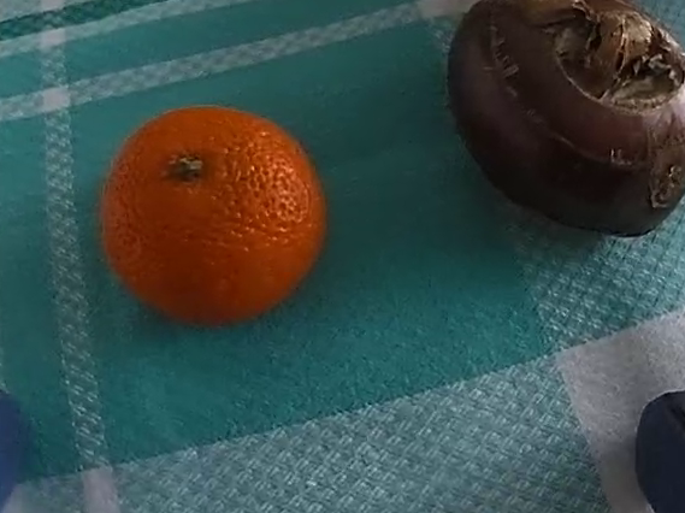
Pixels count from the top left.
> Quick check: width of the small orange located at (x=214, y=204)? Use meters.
0.034
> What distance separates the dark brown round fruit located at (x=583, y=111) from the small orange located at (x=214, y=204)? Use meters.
0.056
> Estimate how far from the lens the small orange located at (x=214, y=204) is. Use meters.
0.102
